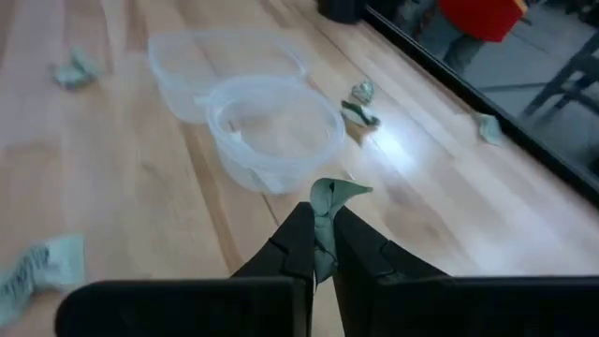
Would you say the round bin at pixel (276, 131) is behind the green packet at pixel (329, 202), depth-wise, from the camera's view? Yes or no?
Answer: Yes.
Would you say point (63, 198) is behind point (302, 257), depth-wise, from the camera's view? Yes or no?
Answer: Yes.
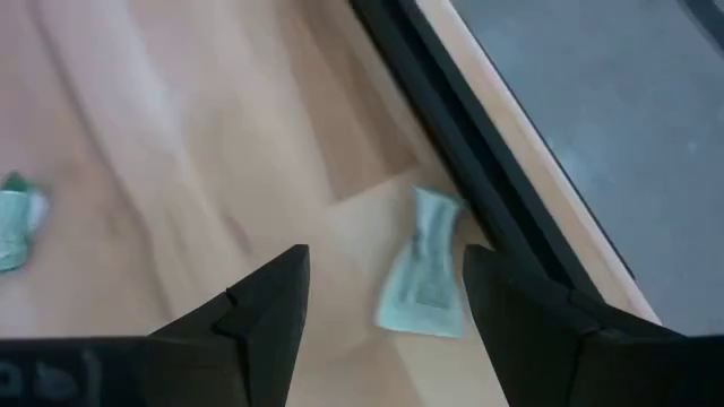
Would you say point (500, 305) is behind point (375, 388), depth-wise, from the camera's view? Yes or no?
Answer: No.
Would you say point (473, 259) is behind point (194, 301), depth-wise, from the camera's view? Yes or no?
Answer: No.
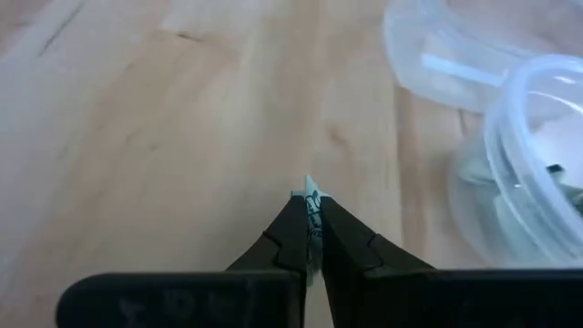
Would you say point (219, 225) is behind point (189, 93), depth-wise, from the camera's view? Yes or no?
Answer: No.
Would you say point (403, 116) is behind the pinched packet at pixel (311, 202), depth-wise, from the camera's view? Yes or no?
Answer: Yes.
